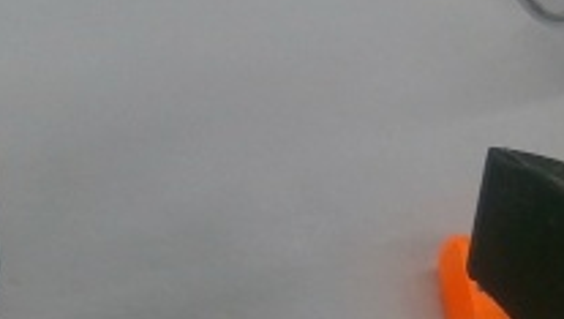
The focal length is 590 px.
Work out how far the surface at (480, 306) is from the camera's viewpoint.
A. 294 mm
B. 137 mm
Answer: B
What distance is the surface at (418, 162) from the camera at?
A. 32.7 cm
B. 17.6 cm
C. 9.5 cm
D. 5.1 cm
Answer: B
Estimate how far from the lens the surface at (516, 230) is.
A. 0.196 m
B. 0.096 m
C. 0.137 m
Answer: B
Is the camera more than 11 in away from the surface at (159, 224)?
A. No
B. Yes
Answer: A
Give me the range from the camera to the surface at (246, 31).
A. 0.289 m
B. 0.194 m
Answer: B
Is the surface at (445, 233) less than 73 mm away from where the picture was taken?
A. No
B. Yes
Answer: A
